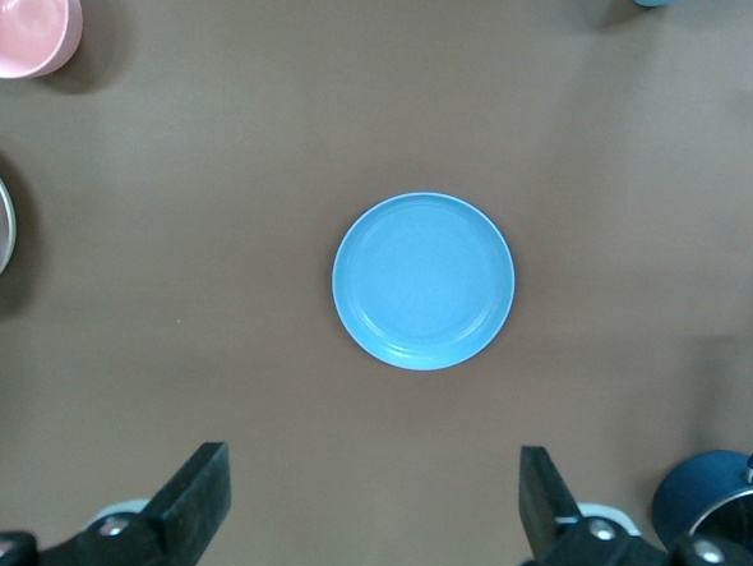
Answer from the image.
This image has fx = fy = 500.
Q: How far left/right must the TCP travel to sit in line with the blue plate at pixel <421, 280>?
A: About 2.6 cm right.
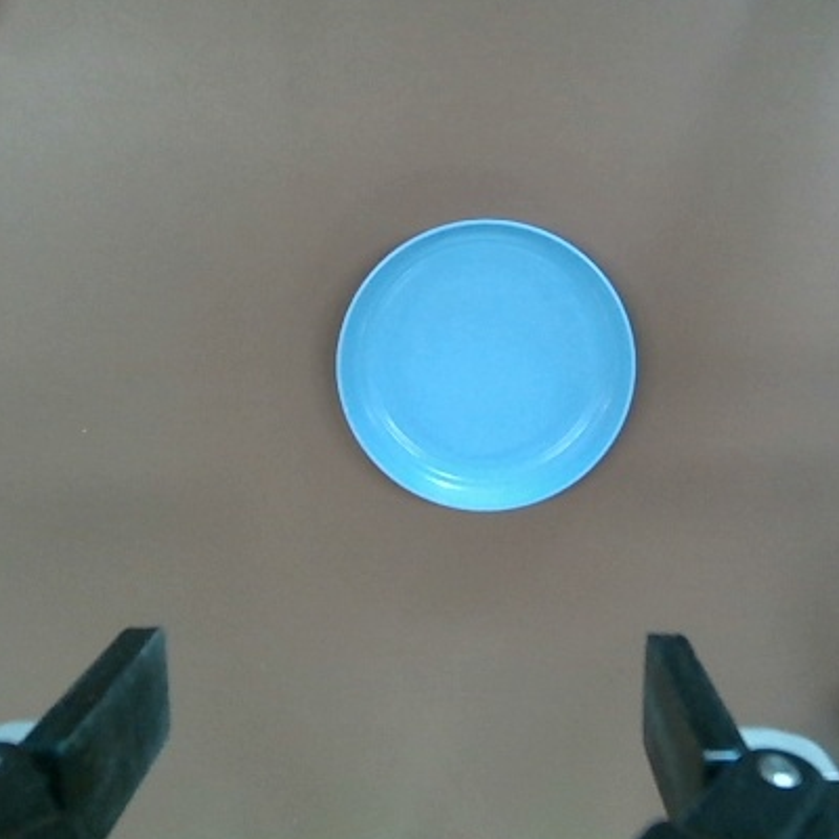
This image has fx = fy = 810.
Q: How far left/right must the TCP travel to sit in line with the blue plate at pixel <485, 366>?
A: About 2.7 cm right.
